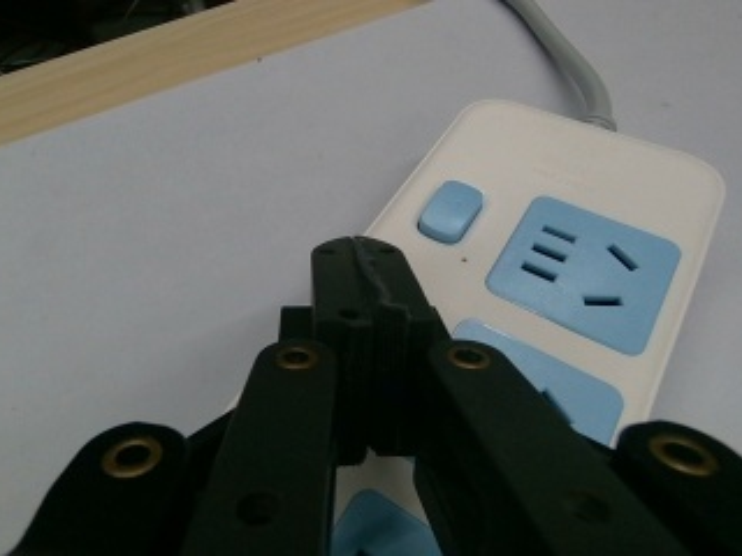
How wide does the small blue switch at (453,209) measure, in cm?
1.1 centimetres.
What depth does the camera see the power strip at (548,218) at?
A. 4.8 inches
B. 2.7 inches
A. 4.8 inches
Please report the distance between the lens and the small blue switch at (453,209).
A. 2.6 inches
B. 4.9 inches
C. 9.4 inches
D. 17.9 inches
B. 4.9 inches
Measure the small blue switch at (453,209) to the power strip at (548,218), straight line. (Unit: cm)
2.3 centimetres.
